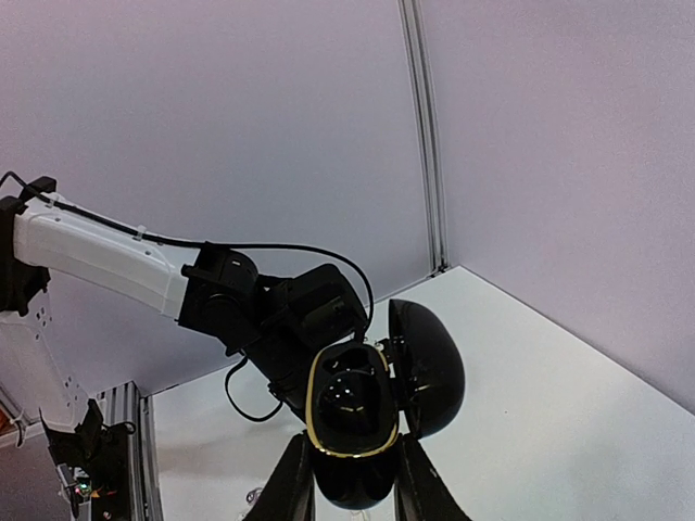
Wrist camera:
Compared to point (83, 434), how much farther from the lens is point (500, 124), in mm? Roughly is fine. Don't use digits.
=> one hundred eighty-three millimetres
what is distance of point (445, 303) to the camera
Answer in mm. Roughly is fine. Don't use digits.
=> seven hundred eight millimetres
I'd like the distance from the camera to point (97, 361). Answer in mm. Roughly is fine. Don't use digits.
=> five hundred ninety-four millimetres
